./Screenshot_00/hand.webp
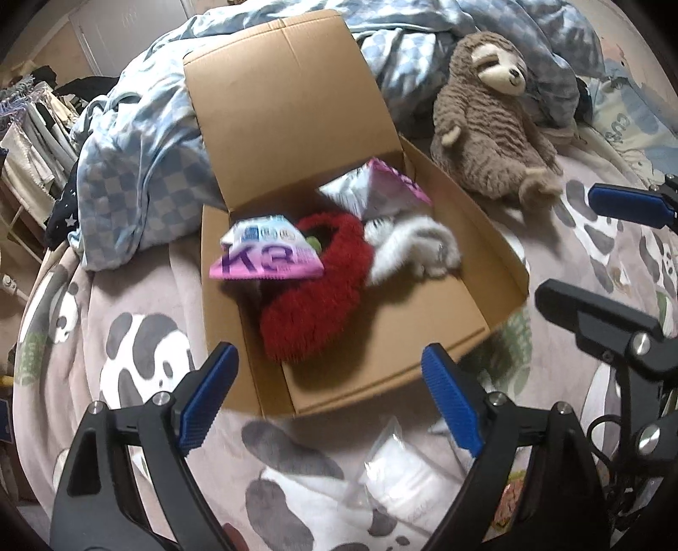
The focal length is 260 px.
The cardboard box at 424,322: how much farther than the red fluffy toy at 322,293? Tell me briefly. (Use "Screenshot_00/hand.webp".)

by 4.1 cm

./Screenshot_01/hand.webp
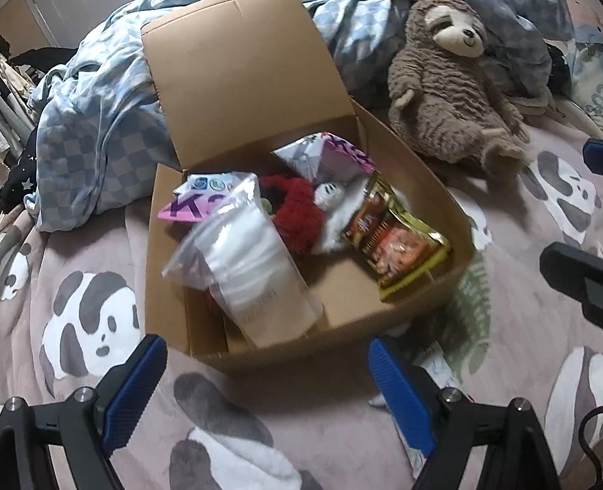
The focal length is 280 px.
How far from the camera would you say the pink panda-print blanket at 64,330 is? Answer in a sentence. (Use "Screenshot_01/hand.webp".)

It's about 28.4 cm away.

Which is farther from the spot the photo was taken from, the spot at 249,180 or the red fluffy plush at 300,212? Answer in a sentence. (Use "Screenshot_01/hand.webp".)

The more distant is the red fluffy plush at 300,212.

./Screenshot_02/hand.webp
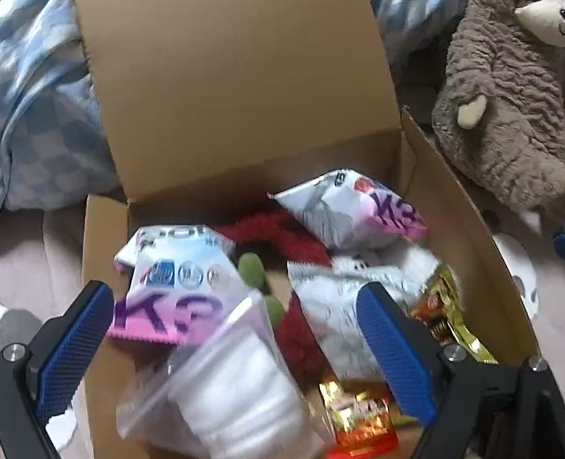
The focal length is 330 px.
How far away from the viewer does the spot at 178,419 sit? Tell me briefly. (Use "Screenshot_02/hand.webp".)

Roughly 14.2 cm from the viewpoint.

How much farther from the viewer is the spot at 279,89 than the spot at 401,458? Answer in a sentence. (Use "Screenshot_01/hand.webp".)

It's 9.0 cm deeper.

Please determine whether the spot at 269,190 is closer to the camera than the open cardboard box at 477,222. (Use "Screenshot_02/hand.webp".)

no

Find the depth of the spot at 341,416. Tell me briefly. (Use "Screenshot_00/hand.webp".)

Maybe 24.6 cm.

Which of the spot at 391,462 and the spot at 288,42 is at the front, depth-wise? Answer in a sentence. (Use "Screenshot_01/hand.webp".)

The spot at 391,462 is nearer the lens.

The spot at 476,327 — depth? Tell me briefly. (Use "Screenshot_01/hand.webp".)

Around 25.0 cm.

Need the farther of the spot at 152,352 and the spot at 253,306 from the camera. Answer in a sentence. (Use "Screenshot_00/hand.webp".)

My answer is the spot at 152,352.

